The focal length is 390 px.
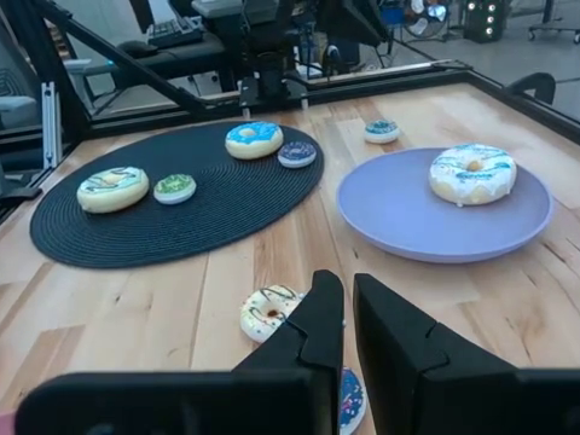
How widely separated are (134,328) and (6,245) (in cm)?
24.2

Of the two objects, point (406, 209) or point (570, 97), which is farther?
point (570, 97)

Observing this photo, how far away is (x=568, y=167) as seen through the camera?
16.69 inches

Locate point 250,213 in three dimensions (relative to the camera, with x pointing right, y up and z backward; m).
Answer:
(-0.042, 0.004, -0.430)

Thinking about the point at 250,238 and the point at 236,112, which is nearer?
the point at 250,238

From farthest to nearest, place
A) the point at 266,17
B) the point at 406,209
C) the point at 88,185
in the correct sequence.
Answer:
the point at 266,17
the point at 88,185
the point at 406,209

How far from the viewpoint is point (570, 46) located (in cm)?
337.3

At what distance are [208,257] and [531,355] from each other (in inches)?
10.74

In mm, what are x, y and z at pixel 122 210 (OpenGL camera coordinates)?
(-198, 8, -475)

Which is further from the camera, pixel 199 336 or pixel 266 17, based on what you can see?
pixel 266 17

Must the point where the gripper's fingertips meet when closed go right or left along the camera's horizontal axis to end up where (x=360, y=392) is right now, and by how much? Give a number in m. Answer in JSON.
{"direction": "right", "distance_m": 0.026}

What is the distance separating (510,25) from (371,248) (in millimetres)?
4434

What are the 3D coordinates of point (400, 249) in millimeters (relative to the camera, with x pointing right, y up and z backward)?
(89, -26, -311)

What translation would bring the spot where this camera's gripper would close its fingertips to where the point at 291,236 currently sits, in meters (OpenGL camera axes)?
(-0.014, 0.001, -0.279)

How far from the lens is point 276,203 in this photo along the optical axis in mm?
440

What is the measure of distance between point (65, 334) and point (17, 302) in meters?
0.079

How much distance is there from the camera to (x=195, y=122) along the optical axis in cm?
73.3

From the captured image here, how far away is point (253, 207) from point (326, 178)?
4.00 inches

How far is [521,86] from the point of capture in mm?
588

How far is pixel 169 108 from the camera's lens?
762 mm

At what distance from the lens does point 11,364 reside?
30.0 cm

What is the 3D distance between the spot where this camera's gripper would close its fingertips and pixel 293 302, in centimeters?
18.4

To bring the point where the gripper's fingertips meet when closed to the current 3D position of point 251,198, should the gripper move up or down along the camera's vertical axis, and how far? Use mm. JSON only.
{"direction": "up", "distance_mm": 41}

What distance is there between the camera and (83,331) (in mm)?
318

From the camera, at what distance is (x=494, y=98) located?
0.638 meters

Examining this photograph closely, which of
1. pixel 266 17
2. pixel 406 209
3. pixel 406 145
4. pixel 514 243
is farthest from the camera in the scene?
pixel 266 17

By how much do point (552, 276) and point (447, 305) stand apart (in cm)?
9.0
